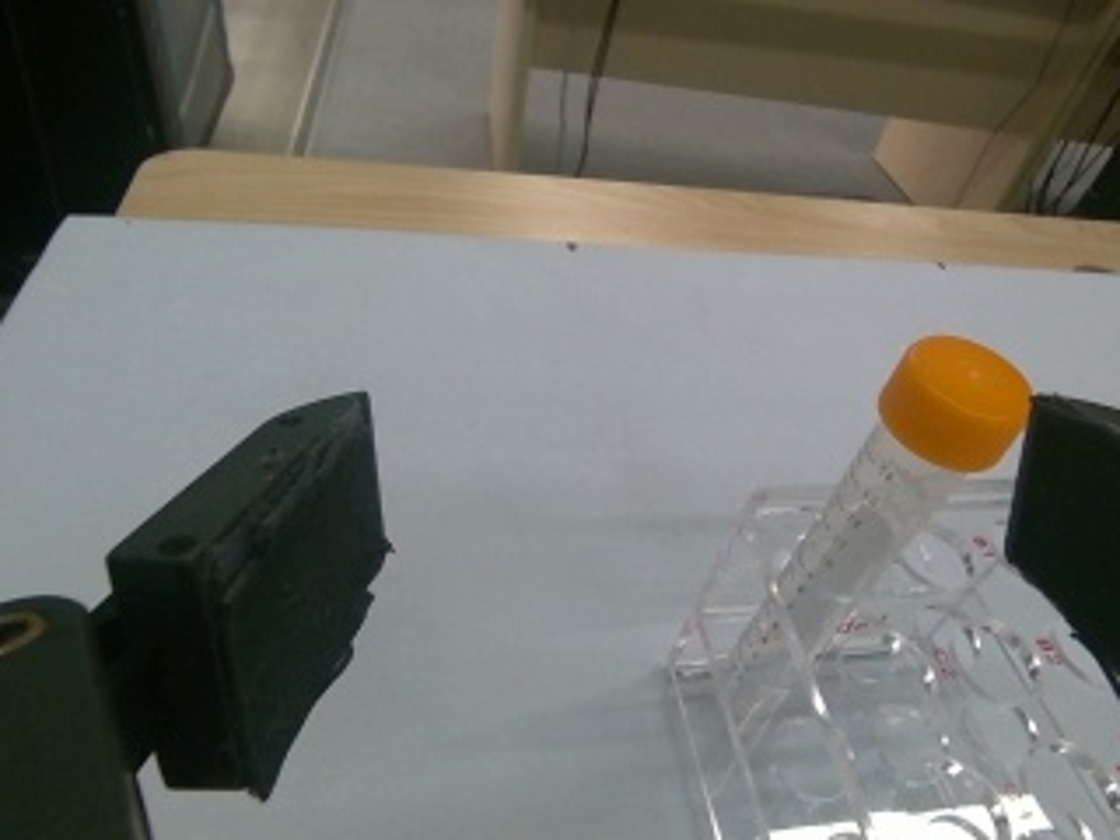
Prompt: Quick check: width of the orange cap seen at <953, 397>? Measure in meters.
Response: 0.020 m.

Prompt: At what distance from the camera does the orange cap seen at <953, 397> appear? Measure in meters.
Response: 0.112 m.

